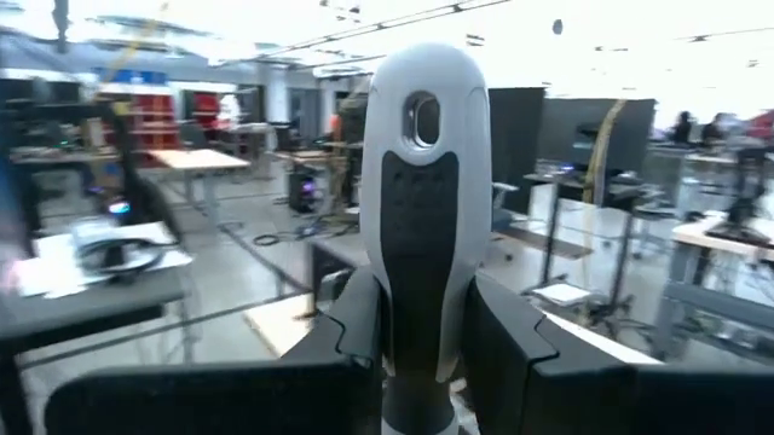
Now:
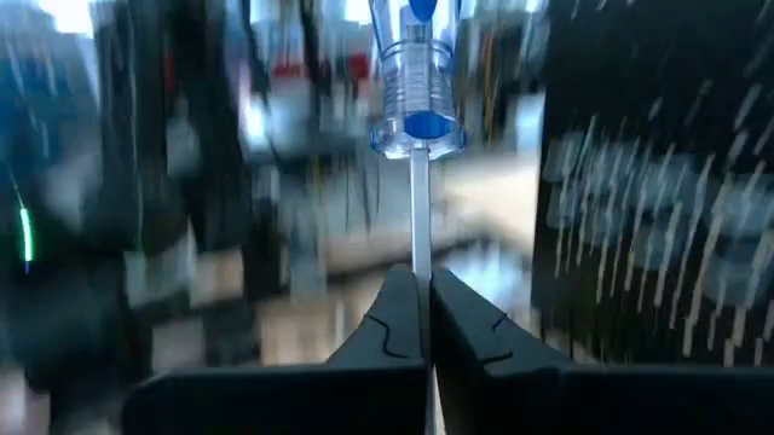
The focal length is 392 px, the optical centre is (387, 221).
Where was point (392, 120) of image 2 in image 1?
moved
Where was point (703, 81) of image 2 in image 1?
out of view
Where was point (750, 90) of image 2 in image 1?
out of view
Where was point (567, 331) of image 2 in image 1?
out of view
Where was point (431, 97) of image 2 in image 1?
moved
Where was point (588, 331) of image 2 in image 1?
out of view
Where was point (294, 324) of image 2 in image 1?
out of view
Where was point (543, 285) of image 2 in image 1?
out of view
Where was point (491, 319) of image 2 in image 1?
on the gripper
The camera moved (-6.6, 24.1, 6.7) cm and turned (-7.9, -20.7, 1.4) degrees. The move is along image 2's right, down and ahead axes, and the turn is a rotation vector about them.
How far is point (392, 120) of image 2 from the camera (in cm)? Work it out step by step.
Same point in image 1: it moved, so can't triangulate
Depth by eye ≈ 9.6 cm
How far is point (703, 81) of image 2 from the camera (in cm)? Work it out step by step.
Same point in image 1: out of view, so can't triangulate
Depth by eye ≈ 22.8 cm
